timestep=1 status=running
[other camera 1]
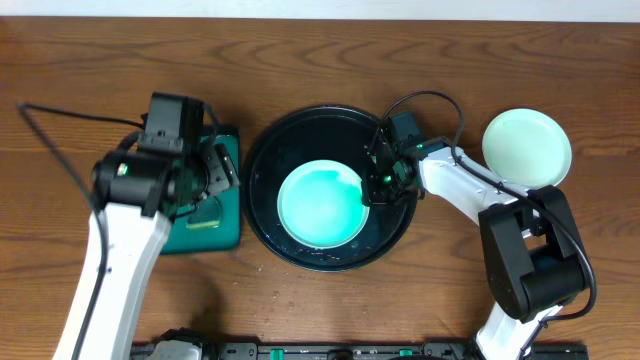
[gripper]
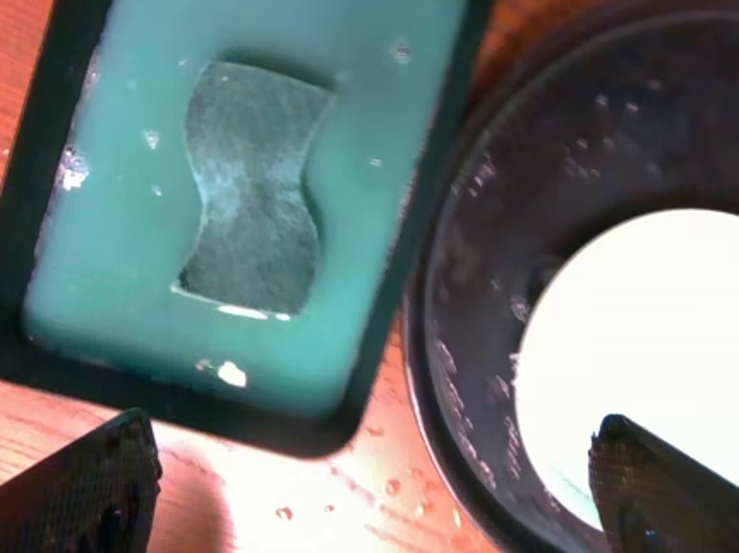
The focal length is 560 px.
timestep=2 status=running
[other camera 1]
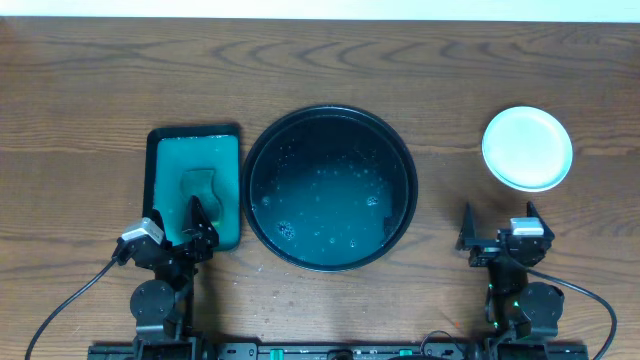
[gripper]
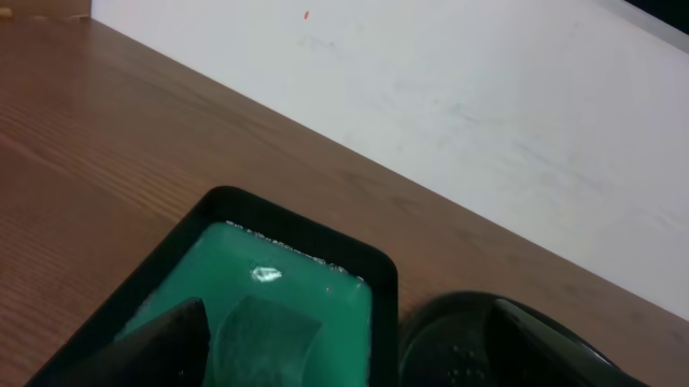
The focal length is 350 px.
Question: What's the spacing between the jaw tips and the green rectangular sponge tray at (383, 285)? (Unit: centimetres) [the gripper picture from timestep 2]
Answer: 24.7 cm

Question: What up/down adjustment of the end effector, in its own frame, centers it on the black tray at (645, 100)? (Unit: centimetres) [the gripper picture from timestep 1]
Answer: Up by 1.0 cm

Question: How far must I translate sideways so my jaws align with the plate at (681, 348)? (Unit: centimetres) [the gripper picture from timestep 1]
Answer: Right by 18.0 cm

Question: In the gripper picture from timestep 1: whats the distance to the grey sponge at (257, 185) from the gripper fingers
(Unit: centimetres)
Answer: 20.2 cm

